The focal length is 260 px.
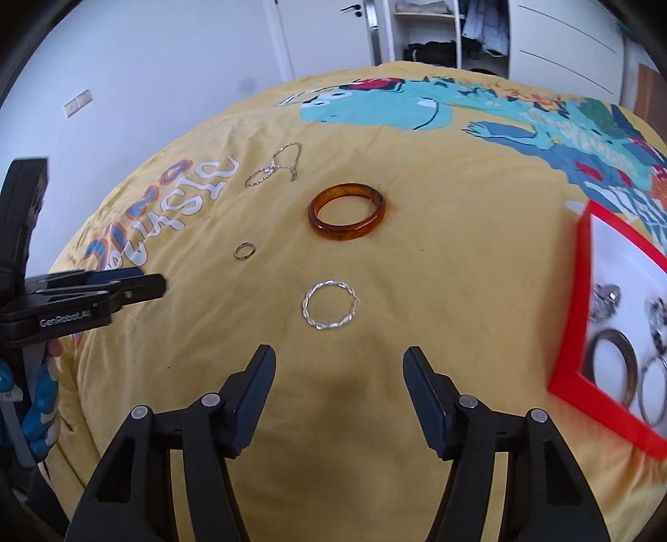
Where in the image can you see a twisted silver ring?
(329, 311)

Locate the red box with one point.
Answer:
(579,355)

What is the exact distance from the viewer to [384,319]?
169mm

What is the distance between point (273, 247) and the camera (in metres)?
0.228

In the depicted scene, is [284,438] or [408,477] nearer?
[408,477]

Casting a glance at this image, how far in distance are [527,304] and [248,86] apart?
2307 mm

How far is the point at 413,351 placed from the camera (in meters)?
0.105

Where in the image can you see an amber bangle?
[347,217]

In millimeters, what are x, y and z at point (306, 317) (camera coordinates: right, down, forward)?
(-23, 23, 179)

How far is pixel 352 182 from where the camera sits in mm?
267

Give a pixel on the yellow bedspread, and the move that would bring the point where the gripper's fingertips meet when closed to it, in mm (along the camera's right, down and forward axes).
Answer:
(375,459), offset (19, 60, -11)

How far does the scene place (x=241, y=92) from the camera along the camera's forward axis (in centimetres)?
151.1

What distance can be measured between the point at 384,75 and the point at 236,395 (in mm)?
974

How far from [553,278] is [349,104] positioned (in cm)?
50.6

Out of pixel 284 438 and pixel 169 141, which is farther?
pixel 169 141

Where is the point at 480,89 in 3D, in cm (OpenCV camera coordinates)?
(42.2, -58.4, 51.2)

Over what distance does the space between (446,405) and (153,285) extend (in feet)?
0.634

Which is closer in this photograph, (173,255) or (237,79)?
(173,255)

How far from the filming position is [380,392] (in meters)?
0.141

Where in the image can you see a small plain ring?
(244, 252)

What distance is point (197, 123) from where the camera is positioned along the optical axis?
1316 mm

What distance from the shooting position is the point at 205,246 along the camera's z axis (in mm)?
246

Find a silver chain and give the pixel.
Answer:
(274,165)
